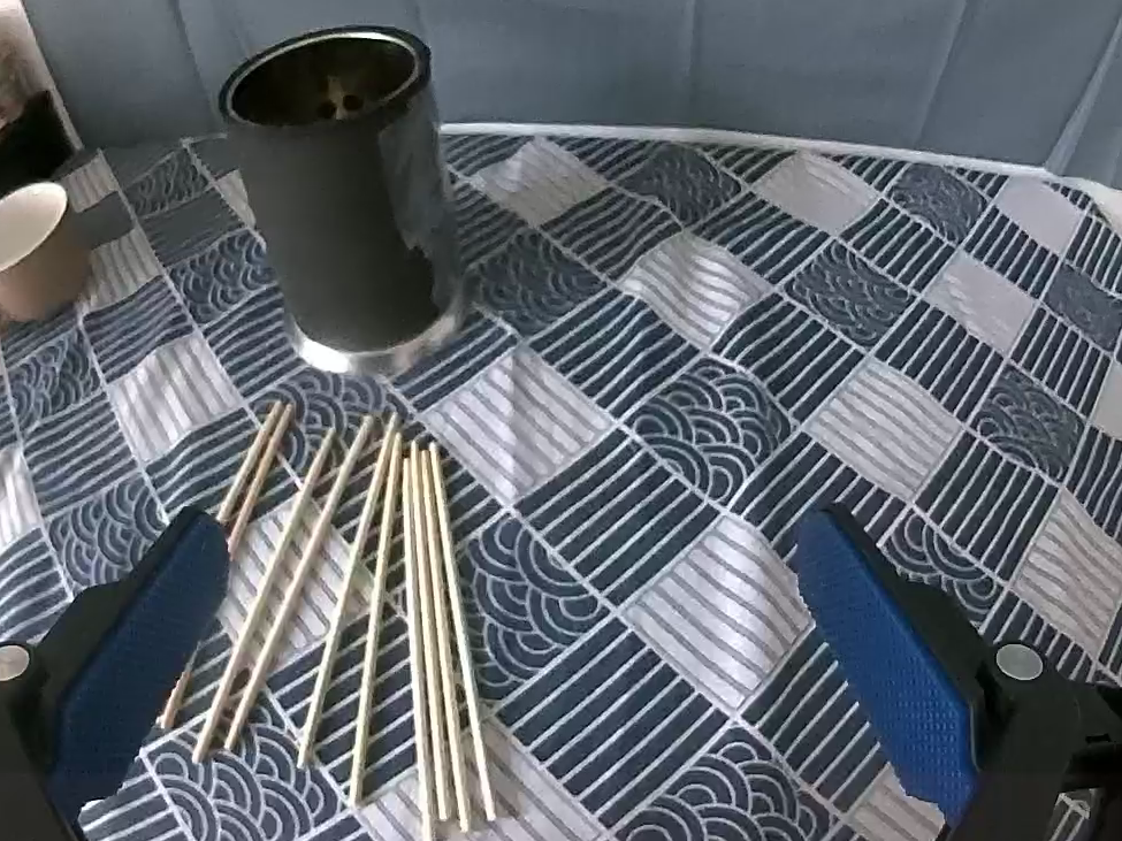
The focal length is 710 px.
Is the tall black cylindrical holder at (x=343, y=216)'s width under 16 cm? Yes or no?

Yes.

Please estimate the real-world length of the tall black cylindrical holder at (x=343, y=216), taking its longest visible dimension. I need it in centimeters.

20.1

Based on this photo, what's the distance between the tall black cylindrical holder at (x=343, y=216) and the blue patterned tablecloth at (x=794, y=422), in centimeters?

26.2

